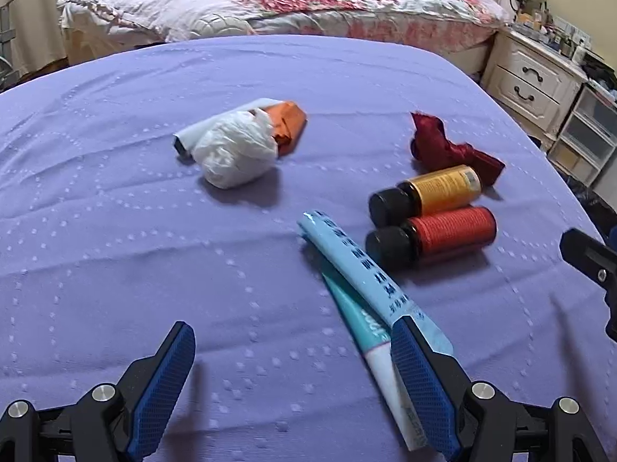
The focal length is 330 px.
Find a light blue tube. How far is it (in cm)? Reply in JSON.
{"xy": [383, 297], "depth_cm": 12.8}
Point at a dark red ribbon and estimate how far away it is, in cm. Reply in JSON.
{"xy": [434, 150], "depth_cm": 18.4}
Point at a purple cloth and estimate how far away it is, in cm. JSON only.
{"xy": [40, 251], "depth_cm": 14.6}
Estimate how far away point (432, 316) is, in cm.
14.0
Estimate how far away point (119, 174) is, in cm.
18.5
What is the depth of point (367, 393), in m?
0.118
